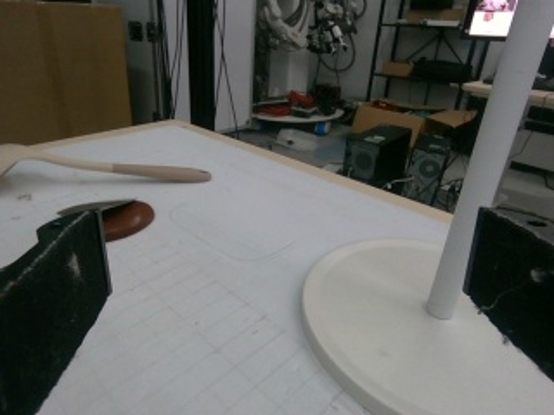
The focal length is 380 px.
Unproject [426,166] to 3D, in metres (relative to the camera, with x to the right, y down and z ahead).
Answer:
(0.653, -0.179, 1.710)

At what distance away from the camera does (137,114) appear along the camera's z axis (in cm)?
234.1

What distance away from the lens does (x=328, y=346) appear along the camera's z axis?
0.253m

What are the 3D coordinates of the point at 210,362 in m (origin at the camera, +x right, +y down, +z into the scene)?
(-0.045, 0.103, 0.248)

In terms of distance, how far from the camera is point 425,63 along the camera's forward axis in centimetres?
280.8

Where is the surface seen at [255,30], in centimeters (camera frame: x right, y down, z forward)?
(-15.8, -126.0, 265.6)

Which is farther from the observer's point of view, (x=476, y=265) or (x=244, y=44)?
(x=244, y=44)

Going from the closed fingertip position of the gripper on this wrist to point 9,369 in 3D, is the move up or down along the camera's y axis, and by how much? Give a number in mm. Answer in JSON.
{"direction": "down", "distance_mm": 18}

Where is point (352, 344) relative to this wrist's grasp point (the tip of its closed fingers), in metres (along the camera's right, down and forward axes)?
(0.050, 0.086, 0.144)

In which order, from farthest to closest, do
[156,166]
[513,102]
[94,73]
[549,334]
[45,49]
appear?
1. [94,73]
2. [45,49]
3. [156,166]
4. [513,102]
5. [549,334]

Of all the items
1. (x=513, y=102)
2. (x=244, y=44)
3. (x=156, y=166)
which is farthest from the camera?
(x=244, y=44)

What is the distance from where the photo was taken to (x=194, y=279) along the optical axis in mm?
324

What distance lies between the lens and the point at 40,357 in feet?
0.196

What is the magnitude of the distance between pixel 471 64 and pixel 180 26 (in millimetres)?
2246

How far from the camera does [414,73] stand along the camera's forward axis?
2.834m

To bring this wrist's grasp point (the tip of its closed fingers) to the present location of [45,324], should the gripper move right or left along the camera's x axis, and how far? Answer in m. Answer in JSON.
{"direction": "left", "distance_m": 0.039}

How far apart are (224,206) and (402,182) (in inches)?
58.27

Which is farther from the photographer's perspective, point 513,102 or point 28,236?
point 28,236

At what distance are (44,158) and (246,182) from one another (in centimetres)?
26.8

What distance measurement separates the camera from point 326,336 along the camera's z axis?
0.261 meters

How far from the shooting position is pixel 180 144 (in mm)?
658

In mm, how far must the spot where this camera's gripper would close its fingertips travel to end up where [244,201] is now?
355

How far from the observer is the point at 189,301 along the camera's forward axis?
298mm

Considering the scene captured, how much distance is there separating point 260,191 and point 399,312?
0.256 m

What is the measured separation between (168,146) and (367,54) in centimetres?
299.1

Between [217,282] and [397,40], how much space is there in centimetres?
331.3

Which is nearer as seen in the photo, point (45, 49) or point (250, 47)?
point (45, 49)
